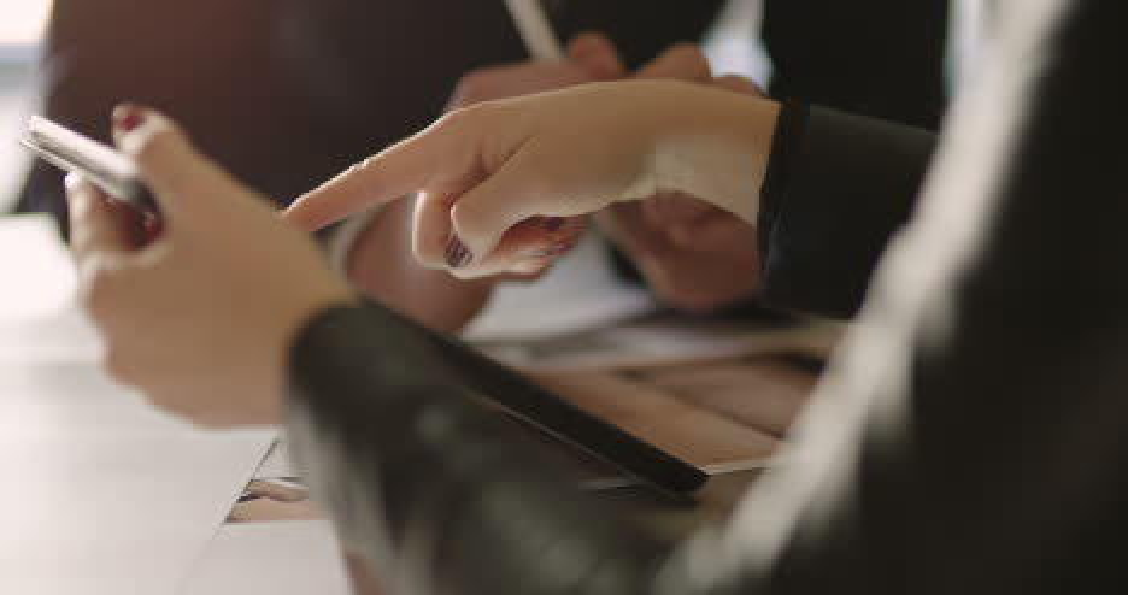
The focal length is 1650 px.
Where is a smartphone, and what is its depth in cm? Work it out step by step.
Position in the image: (90, 162)
Edges: (27, 124), (157, 210)
Size in the image = sqrt((157 - 27)^2 + (210 - 124)^2) = 156 px
True size ≈ 5.9 cm
Depth = focal length * true size / size in the image = 1650 * 5.9 / 156 = 62.4 cm
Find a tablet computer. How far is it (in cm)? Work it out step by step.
Position in the image: (550, 410)
Edges: (369, 307), (695, 490)
Size in the image = sqrt((695 - 369)^2 + (490 - 307)^2) = 374 px
True size ≈ 16.6 cm
Depth = focal length * true size / size in the image = 1650 * 16.6 / 374 = 73.2 cm
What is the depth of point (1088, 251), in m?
0.467
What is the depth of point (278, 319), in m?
0.549
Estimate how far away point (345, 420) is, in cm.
54.2
